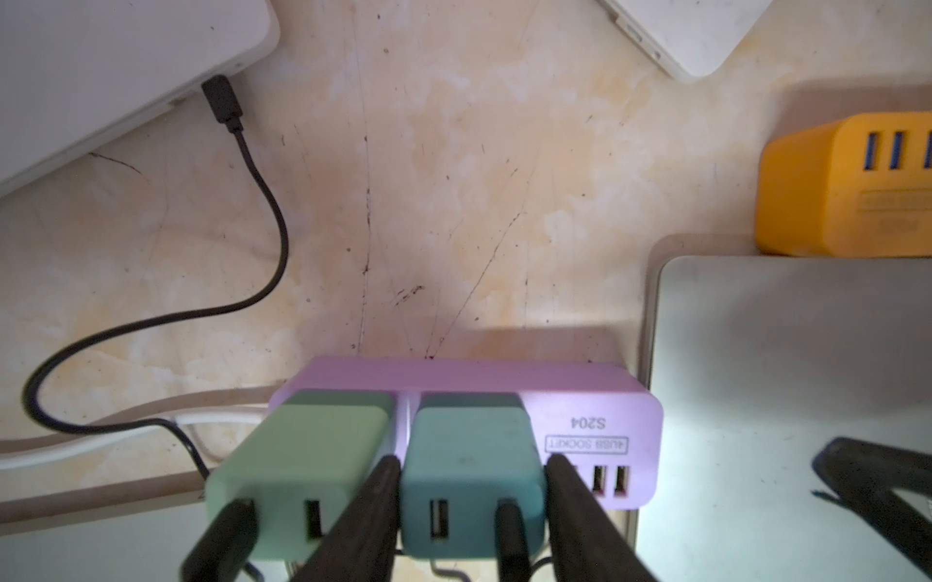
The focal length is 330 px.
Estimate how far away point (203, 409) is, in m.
0.16
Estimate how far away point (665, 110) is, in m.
0.14
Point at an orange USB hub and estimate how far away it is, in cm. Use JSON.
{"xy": [847, 186], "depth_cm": 12.0}
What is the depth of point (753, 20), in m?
0.13
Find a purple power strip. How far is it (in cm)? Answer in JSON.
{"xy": [595, 402], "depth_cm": 13.0}
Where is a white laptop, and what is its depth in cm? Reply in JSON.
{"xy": [100, 76], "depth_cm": 12.8}
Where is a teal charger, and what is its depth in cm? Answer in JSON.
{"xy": [469, 464], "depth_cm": 8.8}
